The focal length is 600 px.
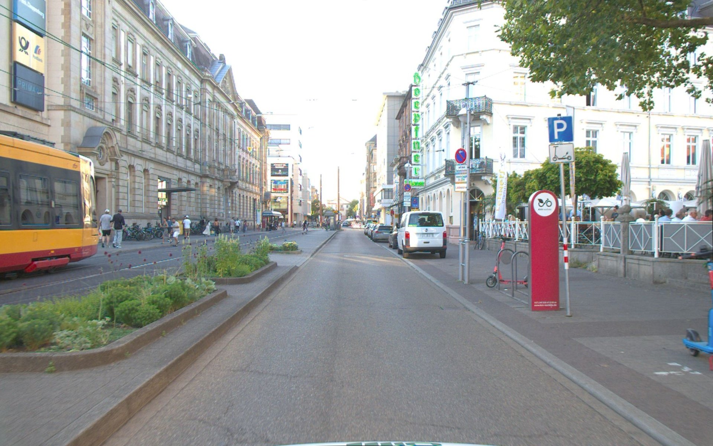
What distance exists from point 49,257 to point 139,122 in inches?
1375

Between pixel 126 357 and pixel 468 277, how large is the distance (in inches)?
433

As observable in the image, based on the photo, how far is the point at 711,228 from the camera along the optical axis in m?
13.7

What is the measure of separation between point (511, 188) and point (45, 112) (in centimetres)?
2671

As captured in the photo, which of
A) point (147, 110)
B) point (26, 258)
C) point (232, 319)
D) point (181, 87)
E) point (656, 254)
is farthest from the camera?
point (181, 87)

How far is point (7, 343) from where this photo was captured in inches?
224

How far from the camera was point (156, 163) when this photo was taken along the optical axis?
52.2 meters

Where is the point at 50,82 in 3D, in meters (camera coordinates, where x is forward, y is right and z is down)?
(35.20, -18.31, -7.66)

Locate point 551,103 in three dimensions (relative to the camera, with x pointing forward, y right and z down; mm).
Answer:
(41623, 13143, -7659)

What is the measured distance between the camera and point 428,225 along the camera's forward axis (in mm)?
25465

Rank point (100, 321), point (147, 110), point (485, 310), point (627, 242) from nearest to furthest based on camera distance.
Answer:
point (100, 321), point (485, 310), point (627, 242), point (147, 110)

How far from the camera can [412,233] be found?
1003 inches

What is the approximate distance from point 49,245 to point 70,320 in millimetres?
9866

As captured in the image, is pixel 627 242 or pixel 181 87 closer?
pixel 627 242

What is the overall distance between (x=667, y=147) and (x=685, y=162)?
74.0 inches

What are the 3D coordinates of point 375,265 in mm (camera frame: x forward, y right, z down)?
(20992, 463, 1532)

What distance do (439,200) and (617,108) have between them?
14.6m

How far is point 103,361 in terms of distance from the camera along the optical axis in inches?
219

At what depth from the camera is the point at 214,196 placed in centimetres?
7204

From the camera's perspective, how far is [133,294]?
25.6 feet

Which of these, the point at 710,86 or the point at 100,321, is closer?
the point at 100,321

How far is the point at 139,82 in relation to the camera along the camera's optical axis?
48107 millimetres
